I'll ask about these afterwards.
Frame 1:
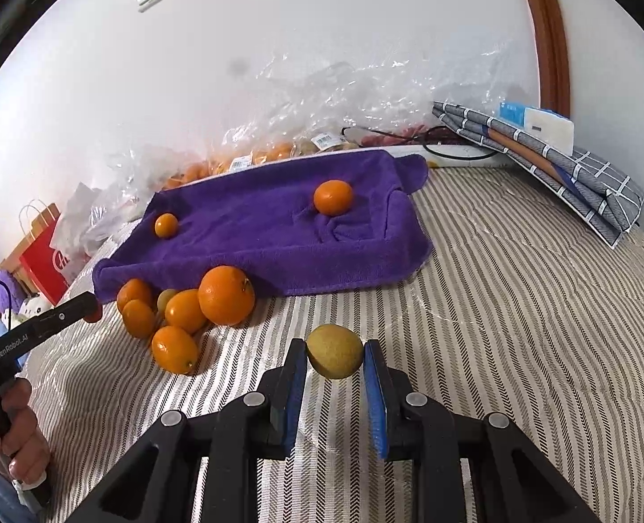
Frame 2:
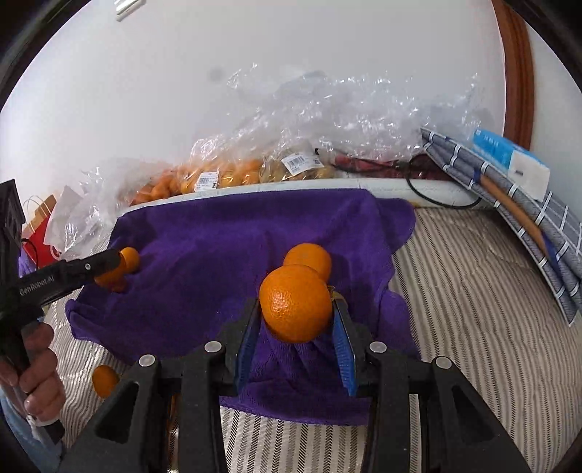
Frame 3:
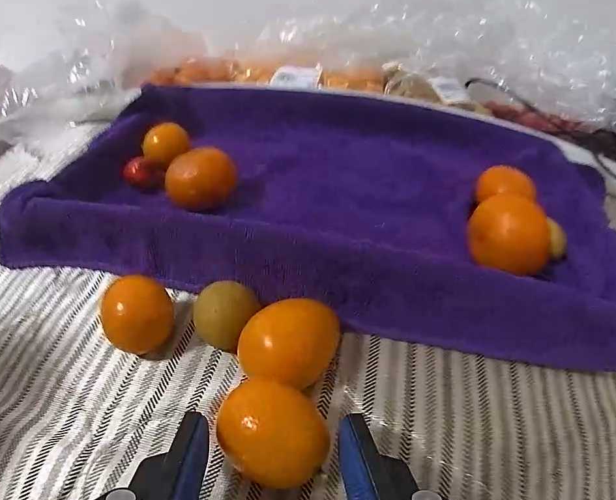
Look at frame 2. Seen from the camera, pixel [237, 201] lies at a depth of 26.1 centimeters.
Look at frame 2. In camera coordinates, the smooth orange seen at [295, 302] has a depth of 10.3 centimeters.
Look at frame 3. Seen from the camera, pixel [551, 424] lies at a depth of 13.0 centimeters.
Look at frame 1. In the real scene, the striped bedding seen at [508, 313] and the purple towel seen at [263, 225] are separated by 24.3 centimeters, point to point.
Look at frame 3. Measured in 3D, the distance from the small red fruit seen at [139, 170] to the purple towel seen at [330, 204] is 12.2 centimeters.
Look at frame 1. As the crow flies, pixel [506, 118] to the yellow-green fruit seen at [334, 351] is 47.8 centimeters.
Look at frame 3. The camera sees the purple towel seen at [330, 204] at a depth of 23.6 centimeters.
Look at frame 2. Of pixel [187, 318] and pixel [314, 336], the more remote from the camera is pixel [187, 318].
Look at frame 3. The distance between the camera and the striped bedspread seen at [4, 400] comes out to 12.8 centimeters.
